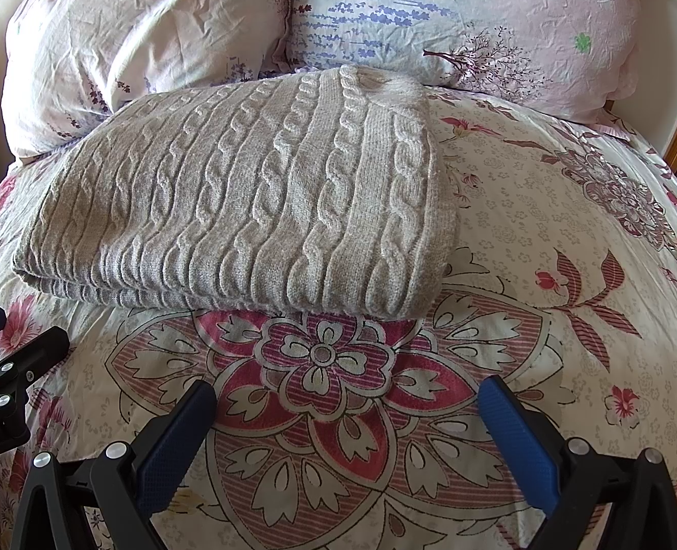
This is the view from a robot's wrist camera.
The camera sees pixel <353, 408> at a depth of 4 inches.
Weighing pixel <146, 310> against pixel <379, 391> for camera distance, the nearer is pixel <379, 391>.
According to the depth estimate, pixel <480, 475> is 3 inches from the camera.
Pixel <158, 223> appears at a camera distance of 5 inches.
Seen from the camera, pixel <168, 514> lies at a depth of 3 inches.
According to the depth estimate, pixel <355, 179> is 5 inches from the camera.
